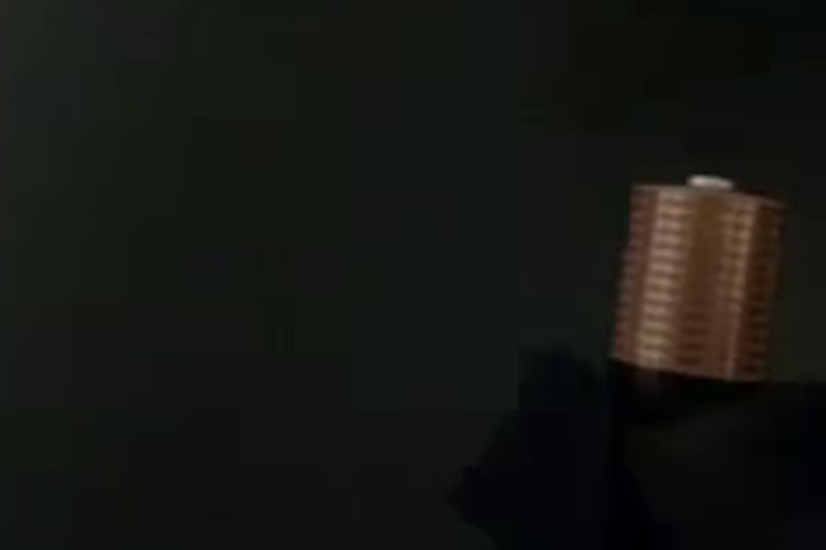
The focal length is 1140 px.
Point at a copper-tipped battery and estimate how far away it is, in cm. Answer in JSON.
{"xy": [698, 282], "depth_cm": 11.0}
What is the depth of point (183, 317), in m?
0.190
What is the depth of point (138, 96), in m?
0.207
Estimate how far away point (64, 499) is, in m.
0.181
